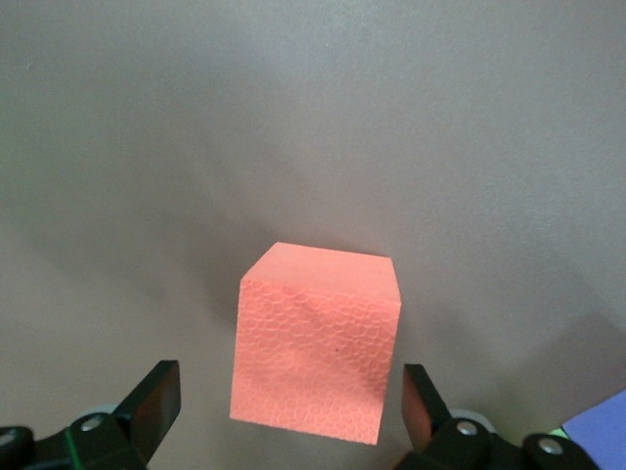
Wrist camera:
If the photo were rotated a quarter turn clockwise, would the purple block at pixel [599, 430] end up nearer the top or bottom?
Answer:
bottom
To push the pink block at pixel [318, 315] away from the purple block at pixel [599, 430], should I put my hand on the left or right side of the pink block at pixel [318, 315], as seen from the camera?
Answer:
right
